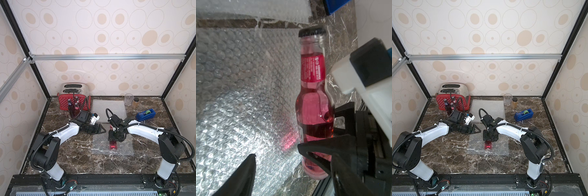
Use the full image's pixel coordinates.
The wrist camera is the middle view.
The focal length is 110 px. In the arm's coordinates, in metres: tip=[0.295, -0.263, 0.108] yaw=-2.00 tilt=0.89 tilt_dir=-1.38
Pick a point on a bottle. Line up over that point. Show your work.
Bottle: pixel (314, 105)
Spot straight below the gripper: (246, 134)
Error right in the image ≈ 0.042 m
Error up in the image ≈ 0.042 m
Image right, in the arm's axes = (cos(yaw), sin(yaw)) = (cos(-2.00), sin(-2.00)) = (-0.416, -0.909)
Image up, in the arm's axes = (-sin(yaw), cos(yaw)) = (0.909, -0.416)
Move = error right · image right + error up · image up = 0.042 · (-0.416, -0.909) + 0.042 · (0.909, -0.416) = (0.021, -0.056) m
New position = tip + move = (0.295, -0.263) + (0.021, -0.056) = (0.316, -0.319) m
Distance to move = √(0.021² + (-0.056)²) = 0.060 m
Lined up already (within 0.02 m)? 0.060 ≥ 0.02, so no
